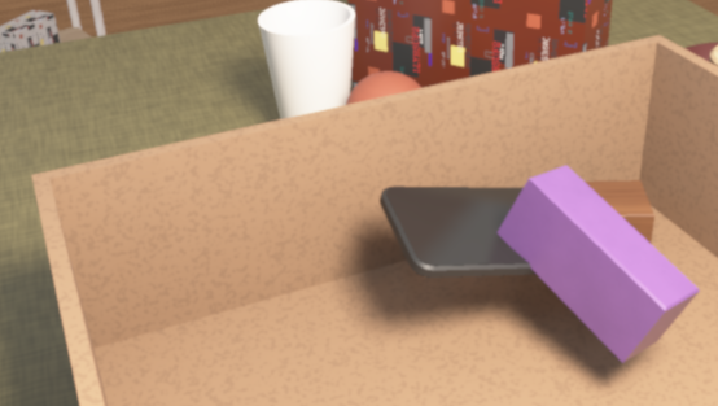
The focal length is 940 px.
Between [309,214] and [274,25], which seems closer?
[309,214]

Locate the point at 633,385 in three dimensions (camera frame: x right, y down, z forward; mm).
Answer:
(148, 99, 507)

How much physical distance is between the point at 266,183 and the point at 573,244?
179 millimetres

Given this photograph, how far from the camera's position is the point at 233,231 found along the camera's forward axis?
552 millimetres

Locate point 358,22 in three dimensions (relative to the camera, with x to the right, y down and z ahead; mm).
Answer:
(-1, -151, 786)

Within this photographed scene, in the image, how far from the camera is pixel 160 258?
542mm

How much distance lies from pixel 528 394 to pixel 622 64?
23.0 centimetres

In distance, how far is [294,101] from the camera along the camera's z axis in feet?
2.396

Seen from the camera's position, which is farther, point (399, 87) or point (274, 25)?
point (274, 25)

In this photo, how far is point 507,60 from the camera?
72.8 centimetres

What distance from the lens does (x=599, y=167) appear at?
0.640 m

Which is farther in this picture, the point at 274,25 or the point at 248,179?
the point at 274,25

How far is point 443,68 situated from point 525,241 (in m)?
0.289

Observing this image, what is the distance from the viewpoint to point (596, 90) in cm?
60.5

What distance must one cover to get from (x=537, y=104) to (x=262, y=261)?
19.9cm

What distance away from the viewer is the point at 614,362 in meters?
0.523

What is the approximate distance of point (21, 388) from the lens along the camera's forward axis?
0.534m

